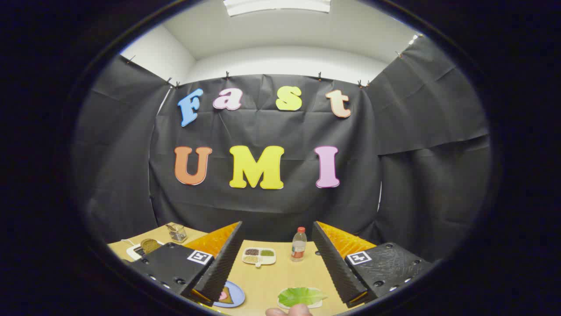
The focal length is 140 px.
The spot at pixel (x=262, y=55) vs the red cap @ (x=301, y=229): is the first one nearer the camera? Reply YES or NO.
NO
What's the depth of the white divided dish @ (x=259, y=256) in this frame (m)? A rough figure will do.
0.51
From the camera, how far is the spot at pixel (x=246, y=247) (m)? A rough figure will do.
0.60
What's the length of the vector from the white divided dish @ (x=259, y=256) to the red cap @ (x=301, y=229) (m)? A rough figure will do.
0.28
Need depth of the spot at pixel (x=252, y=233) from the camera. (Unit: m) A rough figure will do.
0.80
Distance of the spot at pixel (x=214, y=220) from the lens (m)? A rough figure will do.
0.80
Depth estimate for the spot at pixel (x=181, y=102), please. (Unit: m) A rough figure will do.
0.86
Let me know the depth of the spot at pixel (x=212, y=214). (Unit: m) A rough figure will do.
0.80
